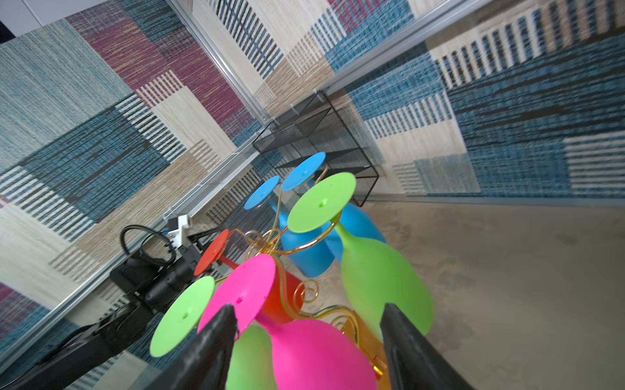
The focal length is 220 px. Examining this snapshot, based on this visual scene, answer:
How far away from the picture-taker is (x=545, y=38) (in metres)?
0.311

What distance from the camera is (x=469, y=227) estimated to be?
476 millimetres

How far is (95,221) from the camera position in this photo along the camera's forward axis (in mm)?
643

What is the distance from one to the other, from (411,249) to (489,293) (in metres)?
0.169

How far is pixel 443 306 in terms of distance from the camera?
40.1cm

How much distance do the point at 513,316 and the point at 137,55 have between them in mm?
1096

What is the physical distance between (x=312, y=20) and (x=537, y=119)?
1.546 ft

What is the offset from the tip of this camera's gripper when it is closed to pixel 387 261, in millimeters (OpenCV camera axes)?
(77, 13, 120)

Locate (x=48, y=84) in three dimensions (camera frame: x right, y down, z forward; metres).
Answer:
(-0.703, -0.275, 0.592)

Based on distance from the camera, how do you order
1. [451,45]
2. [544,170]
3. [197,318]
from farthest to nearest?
[544,170]
[451,45]
[197,318]

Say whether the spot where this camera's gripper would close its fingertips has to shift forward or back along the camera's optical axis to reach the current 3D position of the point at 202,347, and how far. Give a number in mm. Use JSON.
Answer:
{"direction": "back", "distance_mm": 25}

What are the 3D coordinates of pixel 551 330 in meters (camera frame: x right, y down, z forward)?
(0.331, 0.176, 0.299)

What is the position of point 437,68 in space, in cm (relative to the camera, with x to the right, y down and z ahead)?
(24.4, -22.2, 41.9)

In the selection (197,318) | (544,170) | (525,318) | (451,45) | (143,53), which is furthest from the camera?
(143,53)

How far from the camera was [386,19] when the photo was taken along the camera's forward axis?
0.409 meters

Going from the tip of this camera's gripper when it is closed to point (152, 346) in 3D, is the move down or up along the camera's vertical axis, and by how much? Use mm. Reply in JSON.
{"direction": "down", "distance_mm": 85}

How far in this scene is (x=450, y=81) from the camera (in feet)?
1.379

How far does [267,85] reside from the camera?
762mm

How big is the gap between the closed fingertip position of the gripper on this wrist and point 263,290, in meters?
0.075

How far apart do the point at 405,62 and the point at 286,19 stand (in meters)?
0.301

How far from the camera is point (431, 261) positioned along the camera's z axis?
1.558 ft

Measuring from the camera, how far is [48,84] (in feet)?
1.944

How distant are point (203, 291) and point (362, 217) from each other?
222mm

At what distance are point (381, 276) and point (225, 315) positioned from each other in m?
0.164

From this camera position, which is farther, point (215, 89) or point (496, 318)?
point (215, 89)

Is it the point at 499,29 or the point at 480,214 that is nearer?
the point at 499,29
